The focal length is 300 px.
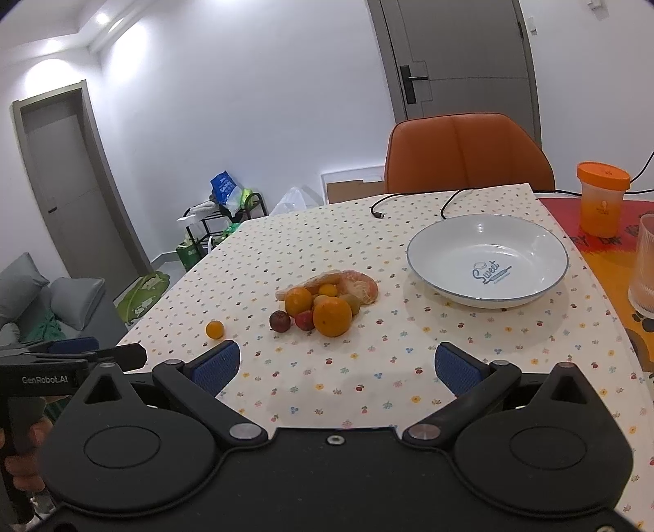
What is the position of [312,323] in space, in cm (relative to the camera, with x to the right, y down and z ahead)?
(-2.6, 6.0, 34.0)

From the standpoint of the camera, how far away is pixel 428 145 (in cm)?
69.9

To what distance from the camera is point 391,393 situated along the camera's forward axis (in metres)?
0.247

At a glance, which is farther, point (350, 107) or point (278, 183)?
point (278, 183)

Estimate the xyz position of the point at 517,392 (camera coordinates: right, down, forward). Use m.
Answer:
(0.054, 0.037, 0.074)

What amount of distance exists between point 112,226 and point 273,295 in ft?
8.935

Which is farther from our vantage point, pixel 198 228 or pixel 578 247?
pixel 198 228

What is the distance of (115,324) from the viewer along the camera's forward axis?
4.457ft

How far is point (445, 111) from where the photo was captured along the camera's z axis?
1485 millimetres

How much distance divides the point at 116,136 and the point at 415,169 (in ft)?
9.045

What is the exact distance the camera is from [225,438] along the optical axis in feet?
0.173

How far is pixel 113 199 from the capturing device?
84.43 inches

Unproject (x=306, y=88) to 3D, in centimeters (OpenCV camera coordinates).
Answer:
(-17.5, -109.3, 160.2)

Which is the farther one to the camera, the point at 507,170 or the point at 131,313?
the point at 131,313

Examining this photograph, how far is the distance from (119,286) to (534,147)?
3075 mm

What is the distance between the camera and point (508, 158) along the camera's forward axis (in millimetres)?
675

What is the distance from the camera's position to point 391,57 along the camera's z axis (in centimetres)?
138.7

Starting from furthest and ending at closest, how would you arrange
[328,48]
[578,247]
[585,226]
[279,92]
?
[279,92] > [328,48] > [585,226] > [578,247]

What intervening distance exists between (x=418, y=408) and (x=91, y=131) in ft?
9.885

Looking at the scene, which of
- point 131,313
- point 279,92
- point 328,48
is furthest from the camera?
point 131,313

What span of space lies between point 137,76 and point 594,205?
9.317 ft

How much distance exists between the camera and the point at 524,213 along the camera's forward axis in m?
0.470

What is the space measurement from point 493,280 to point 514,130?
57.3 cm
